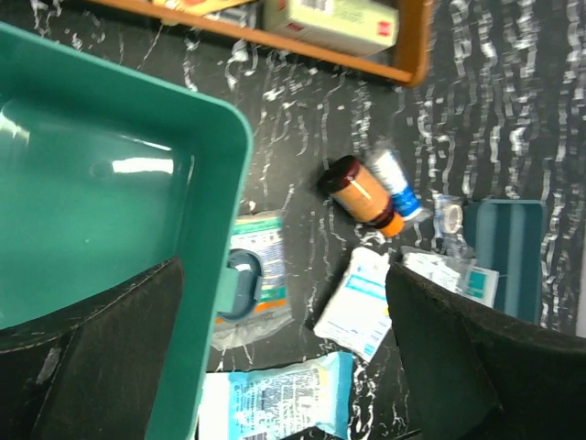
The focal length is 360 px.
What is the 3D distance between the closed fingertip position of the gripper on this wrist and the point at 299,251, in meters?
0.23

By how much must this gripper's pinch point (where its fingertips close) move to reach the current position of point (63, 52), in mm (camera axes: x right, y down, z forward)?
(-103, -99, 17)

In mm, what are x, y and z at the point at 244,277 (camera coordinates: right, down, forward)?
(-28, 36, 237)

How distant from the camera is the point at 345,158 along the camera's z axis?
1.211 feet

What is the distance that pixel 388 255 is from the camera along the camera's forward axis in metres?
0.44

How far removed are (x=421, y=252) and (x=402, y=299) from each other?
0.35 metres

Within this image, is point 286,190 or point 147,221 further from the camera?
point 286,190

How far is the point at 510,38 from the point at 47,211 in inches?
24.03

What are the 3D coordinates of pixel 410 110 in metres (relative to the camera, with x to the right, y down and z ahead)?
(0.150, -0.135, 0.432)

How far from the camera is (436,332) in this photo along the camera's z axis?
0.315 ft

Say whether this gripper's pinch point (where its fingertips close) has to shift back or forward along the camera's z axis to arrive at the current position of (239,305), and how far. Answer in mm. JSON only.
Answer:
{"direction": "forward", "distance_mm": 91}

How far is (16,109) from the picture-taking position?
0.839 ft

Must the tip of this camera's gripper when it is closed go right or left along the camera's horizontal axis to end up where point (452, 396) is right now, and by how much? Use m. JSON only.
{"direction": "right", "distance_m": 0.042}

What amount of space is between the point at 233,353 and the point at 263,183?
0.17m

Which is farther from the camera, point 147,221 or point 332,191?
point 332,191

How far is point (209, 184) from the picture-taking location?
0.898 feet

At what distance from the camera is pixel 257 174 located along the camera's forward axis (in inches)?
13.77

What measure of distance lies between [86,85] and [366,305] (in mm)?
332

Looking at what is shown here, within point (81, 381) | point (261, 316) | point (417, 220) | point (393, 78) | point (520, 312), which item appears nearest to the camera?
point (81, 381)

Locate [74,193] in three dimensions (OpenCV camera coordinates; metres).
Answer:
(-0.166, -0.022, 0.279)

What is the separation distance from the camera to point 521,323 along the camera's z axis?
85 mm

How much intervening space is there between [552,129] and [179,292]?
66.4cm

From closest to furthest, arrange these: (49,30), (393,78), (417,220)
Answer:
(49,30), (393,78), (417,220)

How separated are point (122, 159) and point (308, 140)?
17.9 centimetres

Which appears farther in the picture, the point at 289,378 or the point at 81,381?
the point at 289,378

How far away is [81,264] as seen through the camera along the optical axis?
285 millimetres

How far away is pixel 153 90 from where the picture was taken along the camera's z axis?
0.20 metres
